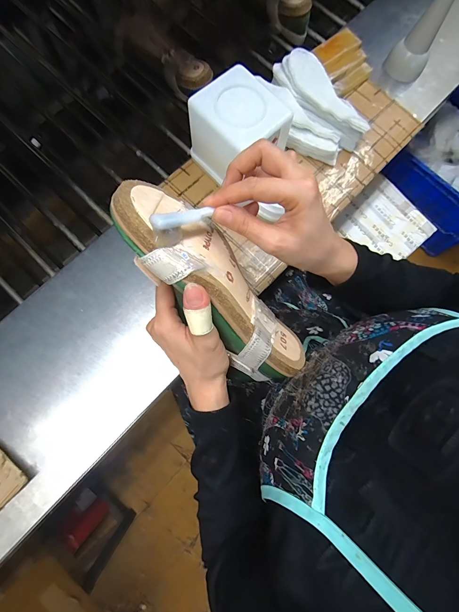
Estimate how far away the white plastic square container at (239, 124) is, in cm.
40.7
